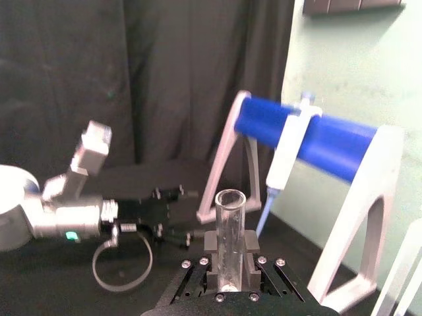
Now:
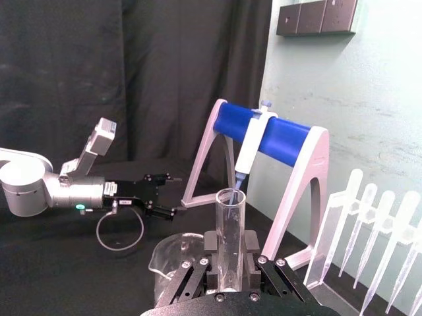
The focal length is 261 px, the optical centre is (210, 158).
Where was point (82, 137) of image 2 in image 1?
hidden
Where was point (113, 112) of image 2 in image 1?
[117, 109]
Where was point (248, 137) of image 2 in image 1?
[284, 140]
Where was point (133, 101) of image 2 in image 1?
[139, 97]
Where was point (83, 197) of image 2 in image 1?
[74, 225]
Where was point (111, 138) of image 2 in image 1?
[104, 151]
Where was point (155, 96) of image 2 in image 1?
[165, 90]
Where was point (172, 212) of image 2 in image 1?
[187, 240]
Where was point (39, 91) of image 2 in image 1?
[31, 88]
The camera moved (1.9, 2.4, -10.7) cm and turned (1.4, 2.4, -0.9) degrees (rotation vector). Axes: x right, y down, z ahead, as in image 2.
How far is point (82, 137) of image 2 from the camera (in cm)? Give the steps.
Same point in image 1: hidden, so can't triangulate
Estimated depth ≈ 81.2 cm
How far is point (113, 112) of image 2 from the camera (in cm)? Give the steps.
Same point in image 1: (117, 109)
Lens distortion: small
With the camera's turn undone = (117, 109) rotated by (-1.4, -2.4, 0.9) degrees = (106, 113)
Disparity in x = 106 - 113 = -7 px, too small to triangulate
Estimated depth ≈ 82.2 cm
